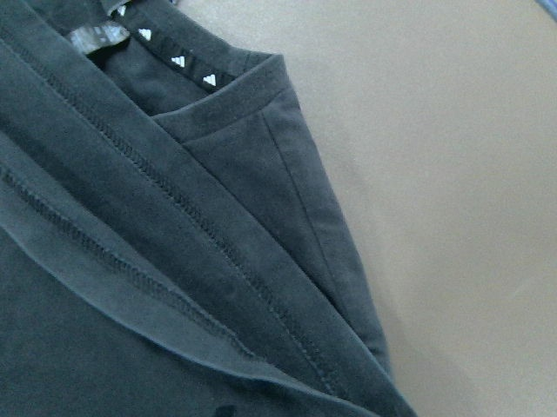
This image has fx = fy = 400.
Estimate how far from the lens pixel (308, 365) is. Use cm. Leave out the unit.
16.2

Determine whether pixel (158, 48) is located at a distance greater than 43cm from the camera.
no

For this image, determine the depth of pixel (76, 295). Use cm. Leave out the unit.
17.1

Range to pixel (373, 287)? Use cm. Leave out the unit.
17.6

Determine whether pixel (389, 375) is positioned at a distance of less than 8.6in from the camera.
yes

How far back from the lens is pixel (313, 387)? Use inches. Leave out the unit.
6.3

